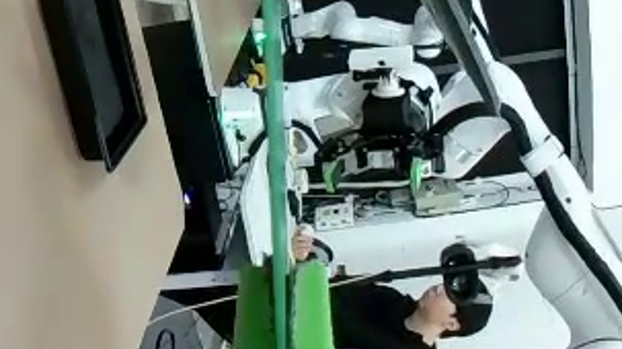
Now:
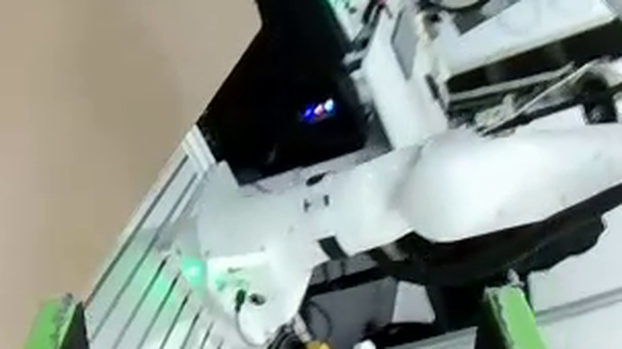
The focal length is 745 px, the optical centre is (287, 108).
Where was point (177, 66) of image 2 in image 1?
[118, 310]
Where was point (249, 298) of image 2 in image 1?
out of view
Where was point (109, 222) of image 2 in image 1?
out of view
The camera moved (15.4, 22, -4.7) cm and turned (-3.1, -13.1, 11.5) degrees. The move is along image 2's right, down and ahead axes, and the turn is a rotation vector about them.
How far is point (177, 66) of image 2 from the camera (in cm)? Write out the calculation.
Match in image 1: (118, 310)
Lens distortion: too large to triangulate
Estimated depth ~ 78.9 cm
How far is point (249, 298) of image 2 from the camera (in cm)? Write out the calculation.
Match in image 1: out of view, so can't triangulate
Estimated depth ~ 96.4 cm
